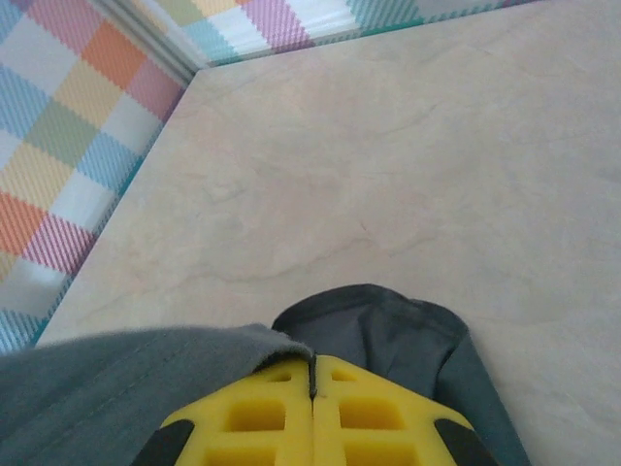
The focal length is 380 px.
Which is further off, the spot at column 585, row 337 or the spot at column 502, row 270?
the spot at column 502, row 270
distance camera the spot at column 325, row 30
53.3 cm
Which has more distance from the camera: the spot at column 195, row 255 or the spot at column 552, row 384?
the spot at column 195, row 255
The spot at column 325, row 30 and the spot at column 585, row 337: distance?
48.5 cm
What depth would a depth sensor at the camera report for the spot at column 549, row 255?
25.4 cm
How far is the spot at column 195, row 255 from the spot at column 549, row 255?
37.9 cm
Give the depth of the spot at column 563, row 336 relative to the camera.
23.1 cm
